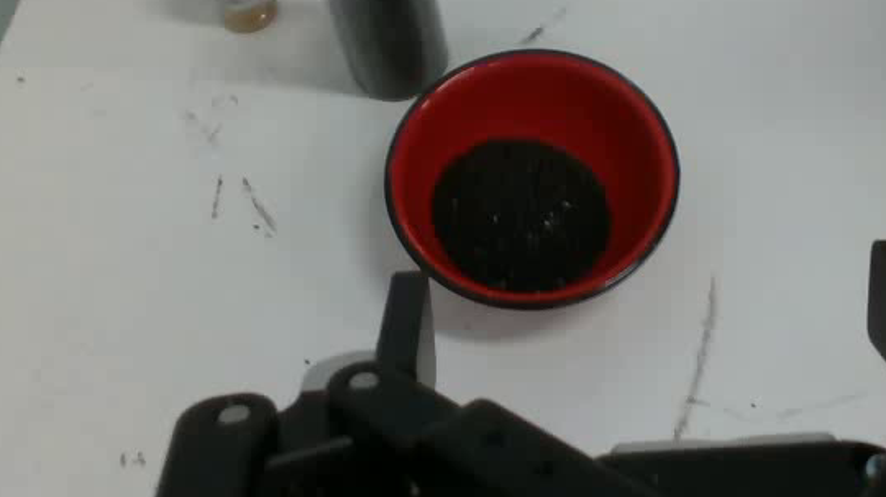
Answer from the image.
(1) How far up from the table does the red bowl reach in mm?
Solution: 60 millimetres
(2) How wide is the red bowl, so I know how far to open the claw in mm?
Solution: 151 millimetres
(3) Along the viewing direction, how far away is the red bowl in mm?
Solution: 562 millimetres
